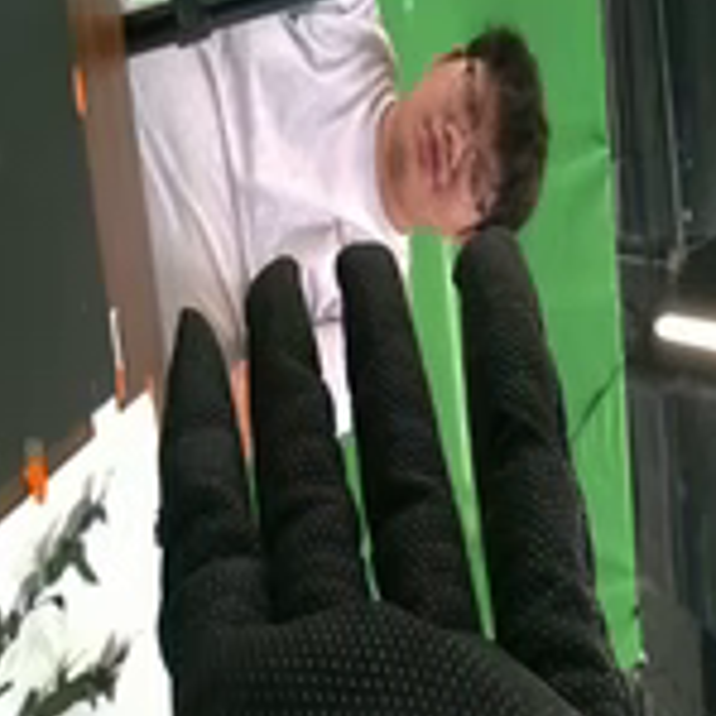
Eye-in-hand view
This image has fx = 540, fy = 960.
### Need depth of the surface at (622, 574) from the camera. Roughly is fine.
Roughly 5 ft.

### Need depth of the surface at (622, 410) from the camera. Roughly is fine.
Roughly 4 ft.

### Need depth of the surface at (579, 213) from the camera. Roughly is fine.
Roughly 4 ft.

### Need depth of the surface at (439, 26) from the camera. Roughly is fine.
Roughly 4 ft.

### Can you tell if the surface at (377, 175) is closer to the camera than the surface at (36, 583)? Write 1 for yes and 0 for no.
0

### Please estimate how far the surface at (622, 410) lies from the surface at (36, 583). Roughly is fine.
It's about 5 ft.

